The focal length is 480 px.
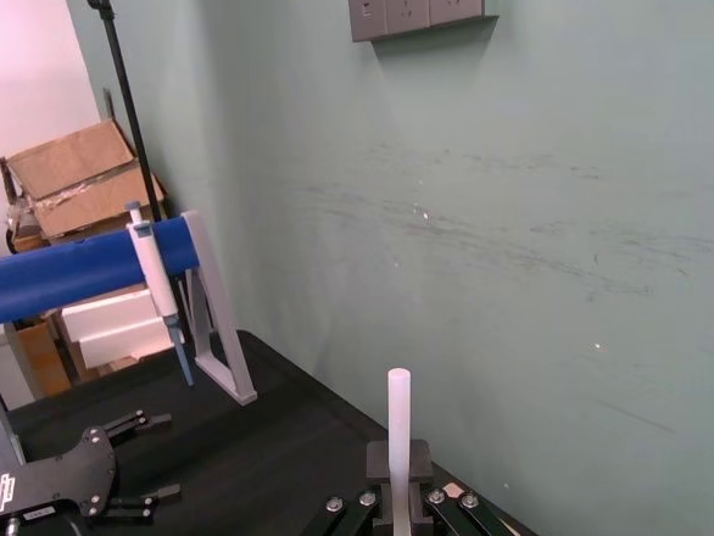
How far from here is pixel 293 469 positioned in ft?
1.856

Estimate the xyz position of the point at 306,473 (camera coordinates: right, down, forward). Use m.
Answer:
(-0.059, 0.242, 0.557)

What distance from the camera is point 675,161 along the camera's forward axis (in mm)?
515

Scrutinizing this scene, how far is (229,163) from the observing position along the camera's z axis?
1.387 meters

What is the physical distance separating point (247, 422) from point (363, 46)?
640mm

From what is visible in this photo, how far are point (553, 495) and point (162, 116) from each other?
163.0cm

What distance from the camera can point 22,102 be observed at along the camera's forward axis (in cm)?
218.3

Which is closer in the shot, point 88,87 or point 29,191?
point 29,191

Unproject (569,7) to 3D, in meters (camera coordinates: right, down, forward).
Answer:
(0.248, -0.304, 0.557)

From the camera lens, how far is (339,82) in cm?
91.2

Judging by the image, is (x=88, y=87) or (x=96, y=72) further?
(x=88, y=87)

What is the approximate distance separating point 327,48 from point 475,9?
14.75 inches

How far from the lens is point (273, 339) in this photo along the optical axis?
1.528m

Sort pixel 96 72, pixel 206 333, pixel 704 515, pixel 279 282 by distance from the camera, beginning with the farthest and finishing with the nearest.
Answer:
1. pixel 96 72
2. pixel 279 282
3. pixel 206 333
4. pixel 704 515

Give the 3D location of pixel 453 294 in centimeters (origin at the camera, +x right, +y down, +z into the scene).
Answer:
(17.0, 4.6, 83.9)

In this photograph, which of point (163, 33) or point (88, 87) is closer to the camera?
point (163, 33)

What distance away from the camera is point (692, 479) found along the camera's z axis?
594 millimetres

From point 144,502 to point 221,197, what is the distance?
3.944 ft

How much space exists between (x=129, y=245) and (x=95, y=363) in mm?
1275

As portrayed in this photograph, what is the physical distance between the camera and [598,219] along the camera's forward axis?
599mm

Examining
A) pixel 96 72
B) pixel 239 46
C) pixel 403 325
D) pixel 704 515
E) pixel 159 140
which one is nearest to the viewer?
pixel 704 515

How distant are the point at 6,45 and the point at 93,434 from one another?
2357mm

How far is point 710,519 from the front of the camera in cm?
59.1
